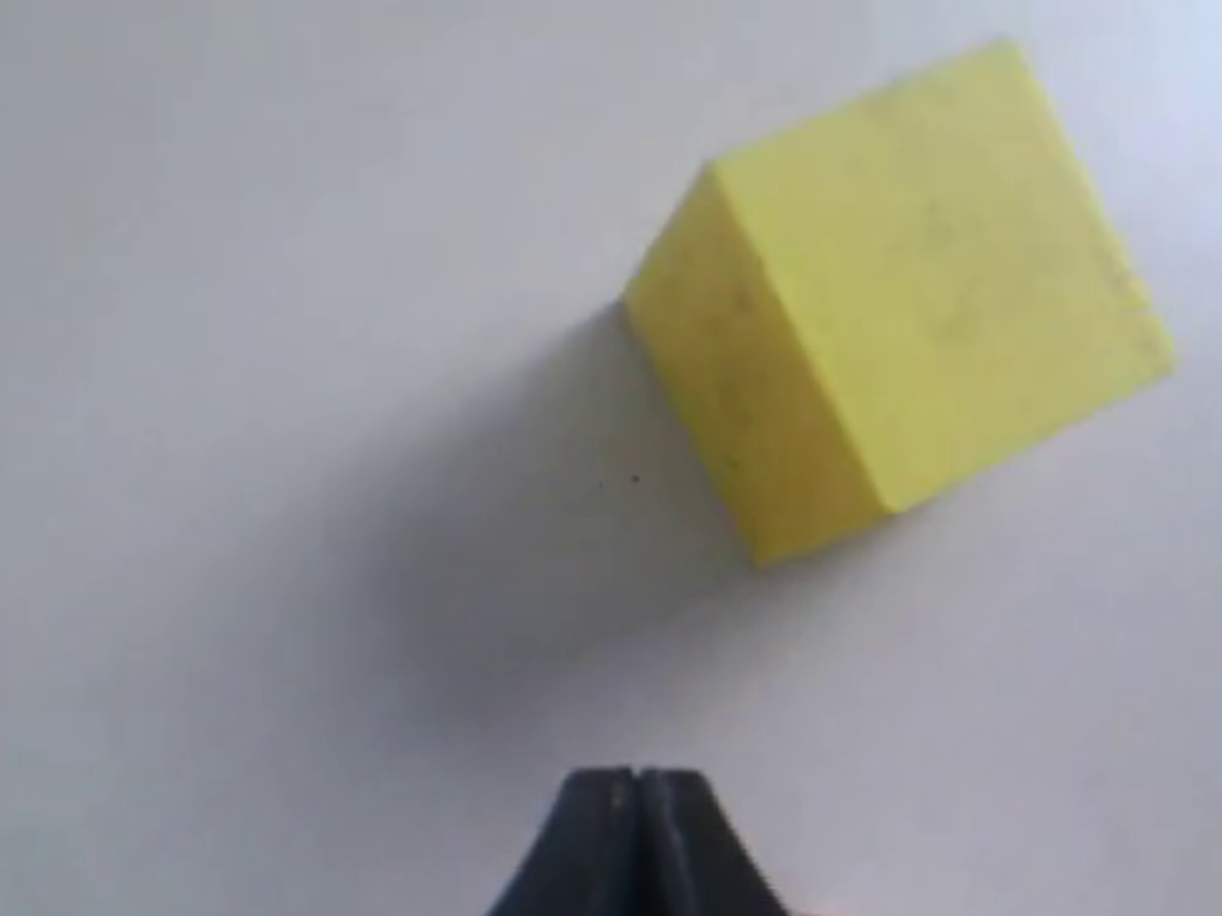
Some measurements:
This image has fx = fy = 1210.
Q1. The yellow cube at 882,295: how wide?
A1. 7.5 cm

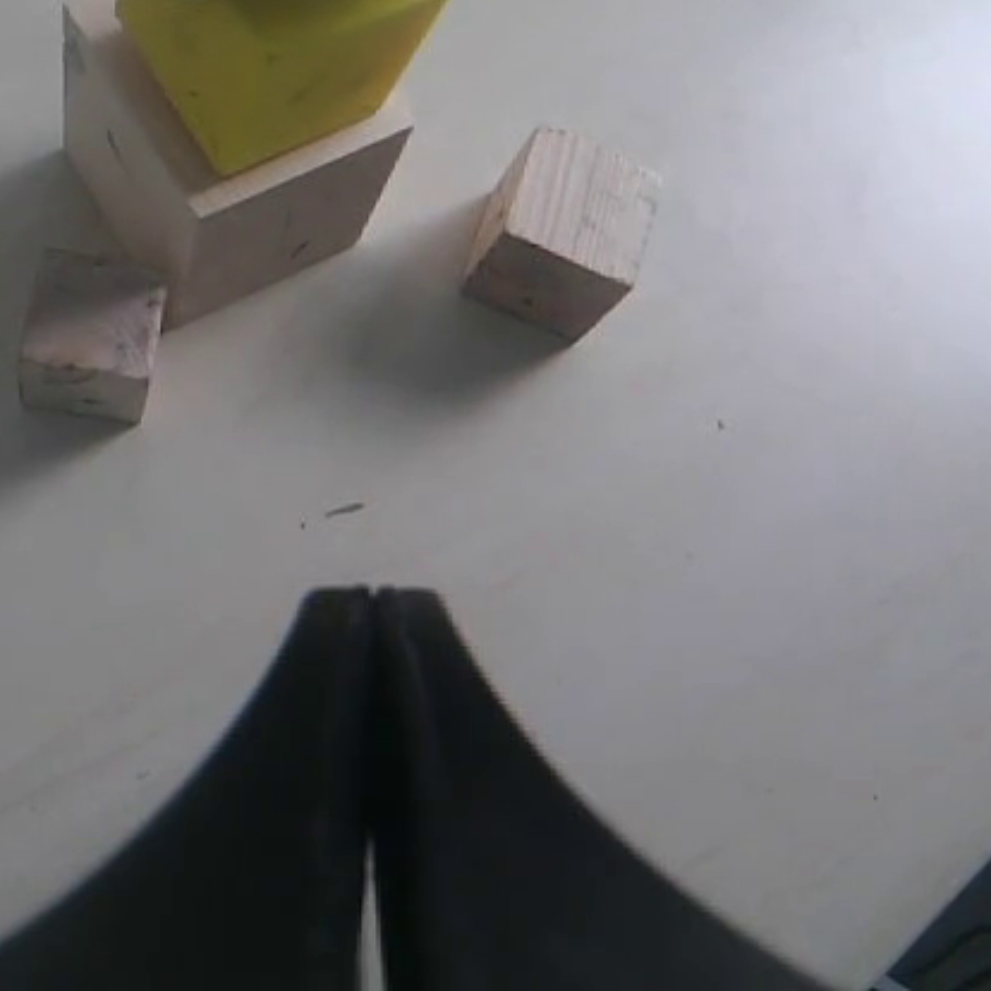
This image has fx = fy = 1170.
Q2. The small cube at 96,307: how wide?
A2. 3.8 cm

